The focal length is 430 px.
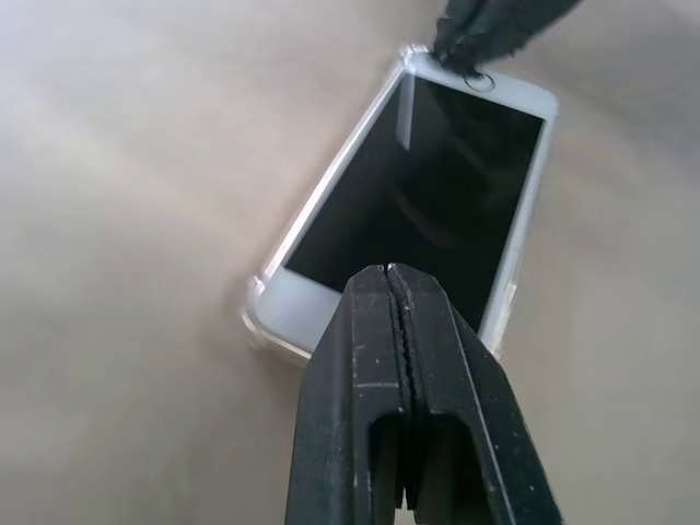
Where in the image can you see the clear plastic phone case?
[254, 318]

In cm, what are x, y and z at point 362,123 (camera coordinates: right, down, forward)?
(0.4, -4.4, 13.3)

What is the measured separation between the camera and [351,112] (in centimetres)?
14.0

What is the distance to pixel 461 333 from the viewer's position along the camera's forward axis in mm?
67

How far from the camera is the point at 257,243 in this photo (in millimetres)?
114

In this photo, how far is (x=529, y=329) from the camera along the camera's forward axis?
11.0 centimetres

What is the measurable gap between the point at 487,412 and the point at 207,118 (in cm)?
11.6

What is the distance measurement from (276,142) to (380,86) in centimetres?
4.2

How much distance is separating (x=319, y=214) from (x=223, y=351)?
0.043 meters

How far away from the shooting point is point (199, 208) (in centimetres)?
11.7

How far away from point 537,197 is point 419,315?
3.26 inches

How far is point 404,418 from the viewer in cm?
5.6

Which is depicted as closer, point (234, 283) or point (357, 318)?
point (357, 318)

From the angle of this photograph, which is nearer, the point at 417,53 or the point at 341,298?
the point at 341,298

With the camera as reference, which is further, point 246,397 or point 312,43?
point 312,43

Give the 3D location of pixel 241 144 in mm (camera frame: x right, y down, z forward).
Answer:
(-33, -36, 129)

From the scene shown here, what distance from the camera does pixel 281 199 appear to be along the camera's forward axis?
0.400 feet

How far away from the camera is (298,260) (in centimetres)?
10.7
